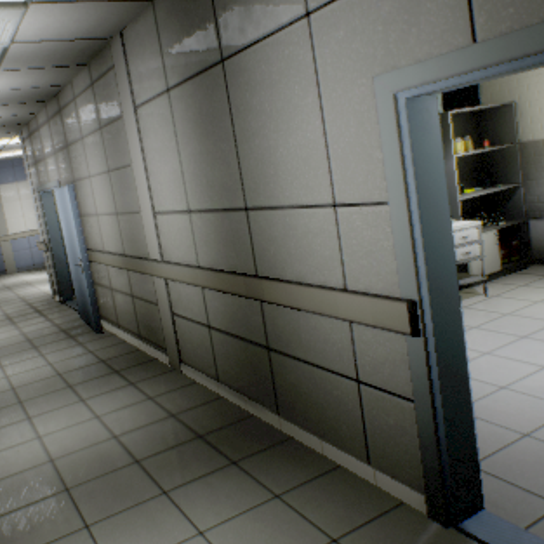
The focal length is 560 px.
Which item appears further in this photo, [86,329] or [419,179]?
[86,329]

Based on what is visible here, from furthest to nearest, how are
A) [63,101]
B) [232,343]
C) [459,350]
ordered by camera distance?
[63,101]
[232,343]
[459,350]

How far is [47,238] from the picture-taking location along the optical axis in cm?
972

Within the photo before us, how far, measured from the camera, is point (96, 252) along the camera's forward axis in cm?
707

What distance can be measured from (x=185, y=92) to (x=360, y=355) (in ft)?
7.76

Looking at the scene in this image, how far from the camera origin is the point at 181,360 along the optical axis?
18.0ft

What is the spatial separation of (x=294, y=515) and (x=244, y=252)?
172 cm

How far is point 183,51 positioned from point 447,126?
380cm

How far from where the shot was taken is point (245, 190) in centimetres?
376

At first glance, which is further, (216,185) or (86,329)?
(86,329)

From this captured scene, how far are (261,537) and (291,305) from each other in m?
1.32

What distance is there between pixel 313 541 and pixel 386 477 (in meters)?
0.57

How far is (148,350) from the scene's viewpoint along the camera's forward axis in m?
6.22

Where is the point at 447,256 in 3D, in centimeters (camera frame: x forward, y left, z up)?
(272, -79, 8)

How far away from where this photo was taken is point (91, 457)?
13.1 ft

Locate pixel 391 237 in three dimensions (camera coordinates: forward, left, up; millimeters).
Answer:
(2778, -556, 175)

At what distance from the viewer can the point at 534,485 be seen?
3.19 metres

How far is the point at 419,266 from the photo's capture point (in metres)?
2.67

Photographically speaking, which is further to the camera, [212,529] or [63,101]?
[63,101]

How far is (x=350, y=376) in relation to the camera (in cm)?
331

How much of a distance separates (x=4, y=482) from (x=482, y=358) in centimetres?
386

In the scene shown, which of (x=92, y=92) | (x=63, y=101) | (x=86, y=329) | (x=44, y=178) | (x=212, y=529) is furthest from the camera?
(x=44, y=178)

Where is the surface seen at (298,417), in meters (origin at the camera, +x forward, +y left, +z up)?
(3.90, -0.15, -0.98)
